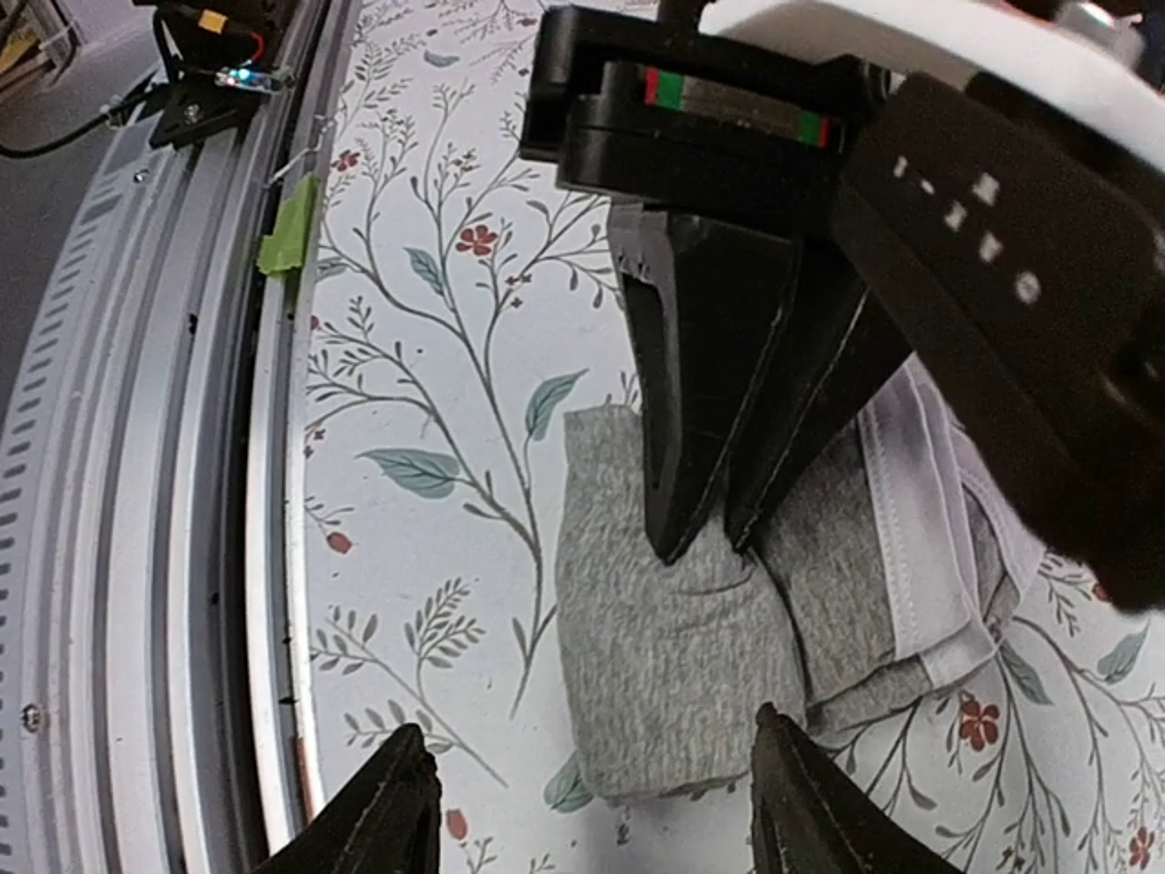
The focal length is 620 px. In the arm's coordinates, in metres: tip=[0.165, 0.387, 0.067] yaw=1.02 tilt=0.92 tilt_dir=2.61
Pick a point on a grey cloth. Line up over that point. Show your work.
Grey cloth: at (665, 665)
Spot straight below the gripper: (597, 746)
Gap right in the picture ~ 0.015 m
Gap up in the picture ~ 0.016 m
Picture right, in the arm's axes = (cos(yaw), sin(yaw)) = (cos(1.02), sin(1.02)) = (0.523, 0.852)
Picture up, in the arm's axes = (-sin(yaw), cos(yaw)) = (-0.852, 0.523)
Move = gap right * picture right + gap up * picture up = 0.015 * (0.523, 0.852) + 0.016 * (-0.852, 0.523) = (-0.006, 0.021) m
New position = tip + move = (0.165, 0.387) + (-0.006, 0.021) = (0.159, 0.408) m
Distance to move = sqrt((-0.006)**2 + 0.021**2) = 0.022 m
Lined up to begin with (within 0.02 m)? 0.022 >= 0.02, so no
